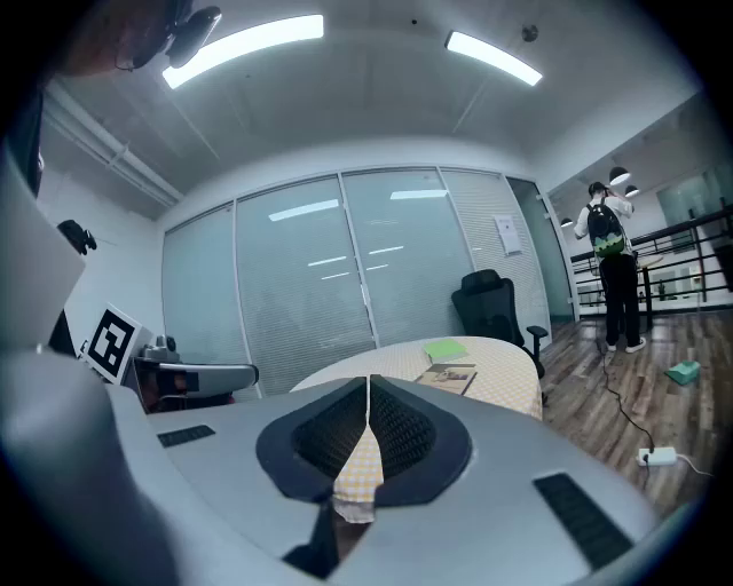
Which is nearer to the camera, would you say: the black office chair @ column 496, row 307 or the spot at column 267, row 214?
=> Depth-wise, of the black office chair @ column 496, row 307 and the spot at column 267, row 214, the nearer is the black office chair @ column 496, row 307.
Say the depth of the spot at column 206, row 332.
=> The spot at column 206, row 332 lies at roughly 1.24 metres from the camera.
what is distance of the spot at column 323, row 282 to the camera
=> The estimated depth of the spot at column 323, row 282 from the camera is 1.39 metres.
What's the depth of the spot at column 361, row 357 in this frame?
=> Relative to the camera, the spot at column 361, row 357 sits at a depth of 1.05 metres.
